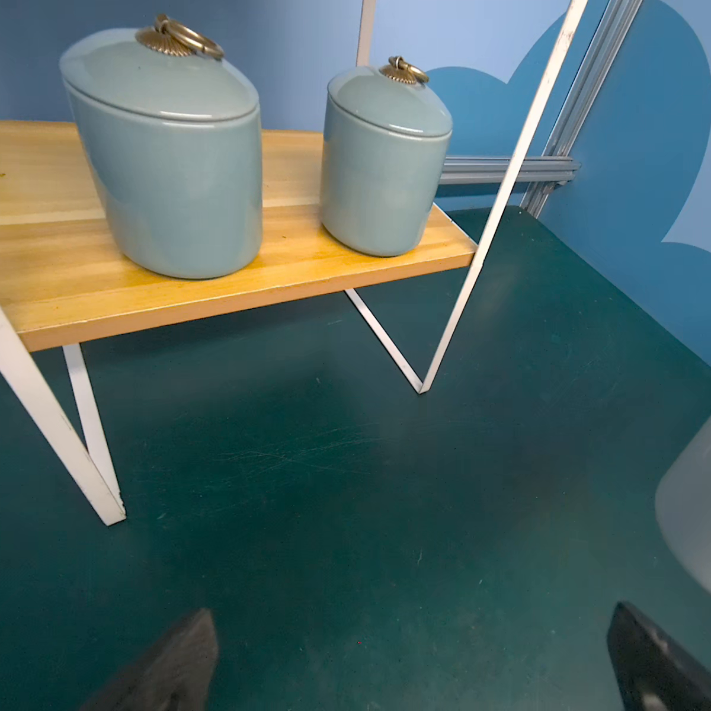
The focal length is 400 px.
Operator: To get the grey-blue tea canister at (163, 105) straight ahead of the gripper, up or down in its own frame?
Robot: up
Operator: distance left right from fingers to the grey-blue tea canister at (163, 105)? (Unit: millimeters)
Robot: 96 millimeters to the left
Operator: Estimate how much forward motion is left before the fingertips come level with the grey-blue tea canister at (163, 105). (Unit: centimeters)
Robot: 12.1 centimeters
